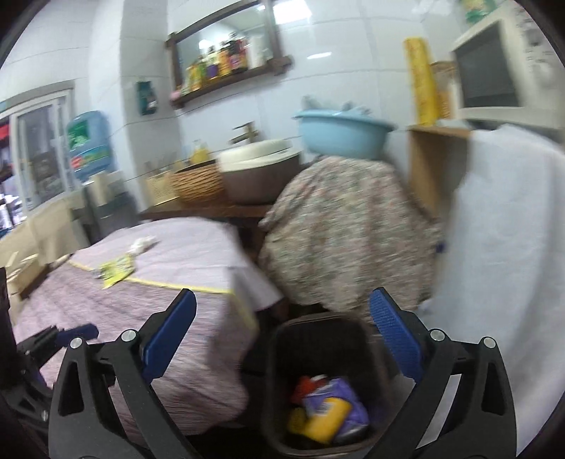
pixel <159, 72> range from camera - 916 mm
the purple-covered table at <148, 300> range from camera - 314 mm
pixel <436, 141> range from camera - 728 mm
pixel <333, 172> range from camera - 556 mm
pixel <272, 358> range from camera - 361 mm
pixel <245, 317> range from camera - 331 mm
